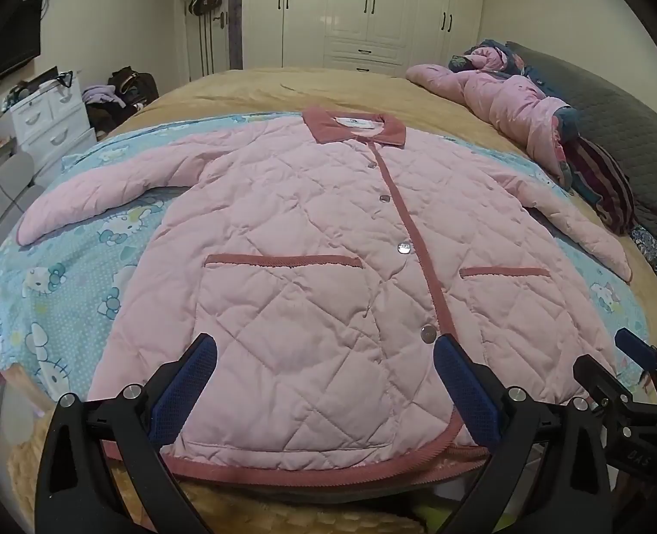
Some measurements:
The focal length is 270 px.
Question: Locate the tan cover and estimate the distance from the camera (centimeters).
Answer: column 324, row 89, 90.3 centimetres

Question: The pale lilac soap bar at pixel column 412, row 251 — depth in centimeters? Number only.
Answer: Not in the image

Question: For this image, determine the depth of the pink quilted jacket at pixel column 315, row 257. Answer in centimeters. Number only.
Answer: 24.9

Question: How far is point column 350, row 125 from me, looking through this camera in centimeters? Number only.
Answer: 53.4

